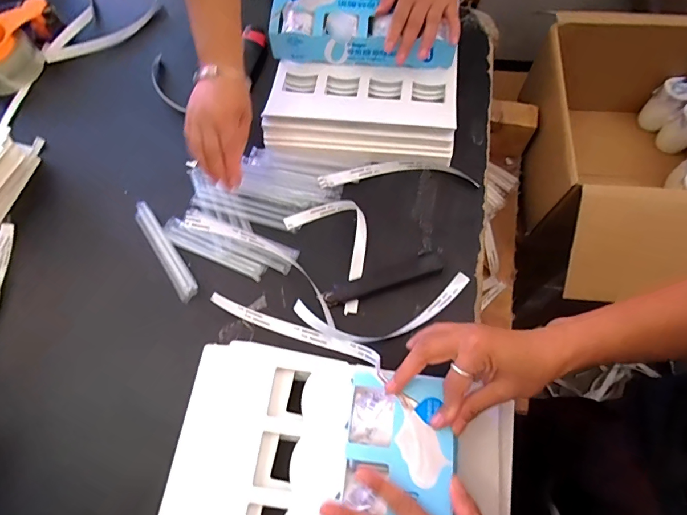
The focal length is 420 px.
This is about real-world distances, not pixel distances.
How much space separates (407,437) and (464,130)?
44.4 centimetres

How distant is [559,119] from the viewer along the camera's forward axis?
634 millimetres

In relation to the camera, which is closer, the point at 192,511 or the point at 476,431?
the point at 192,511

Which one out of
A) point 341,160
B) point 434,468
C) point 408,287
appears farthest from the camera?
point 341,160

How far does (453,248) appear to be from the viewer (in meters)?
0.544

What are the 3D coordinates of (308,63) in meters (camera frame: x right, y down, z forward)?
(-0.053, -0.295, 0.634)

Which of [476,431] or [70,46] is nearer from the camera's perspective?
[476,431]

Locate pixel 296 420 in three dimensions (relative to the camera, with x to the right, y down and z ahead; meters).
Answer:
(-0.049, 0.170, 0.434)

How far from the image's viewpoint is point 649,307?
0.356 metres

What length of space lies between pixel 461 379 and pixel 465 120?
0.414 metres

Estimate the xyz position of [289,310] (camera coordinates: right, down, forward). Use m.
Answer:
(-0.067, 0.065, 0.517)

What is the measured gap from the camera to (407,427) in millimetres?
378

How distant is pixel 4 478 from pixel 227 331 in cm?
27.2

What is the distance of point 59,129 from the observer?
699mm

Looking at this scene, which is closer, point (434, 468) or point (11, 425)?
point (434, 468)

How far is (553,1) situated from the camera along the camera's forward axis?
52.29 inches

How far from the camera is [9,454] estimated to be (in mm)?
457

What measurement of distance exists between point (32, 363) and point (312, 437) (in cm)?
34.5

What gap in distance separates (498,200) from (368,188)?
0.850ft

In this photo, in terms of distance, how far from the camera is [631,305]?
36.5cm

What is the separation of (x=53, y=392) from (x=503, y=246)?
650mm

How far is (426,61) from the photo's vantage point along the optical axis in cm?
61.8

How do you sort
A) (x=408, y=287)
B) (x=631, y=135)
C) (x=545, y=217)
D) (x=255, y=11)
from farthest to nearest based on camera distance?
(x=631, y=135), (x=255, y=11), (x=545, y=217), (x=408, y=287)
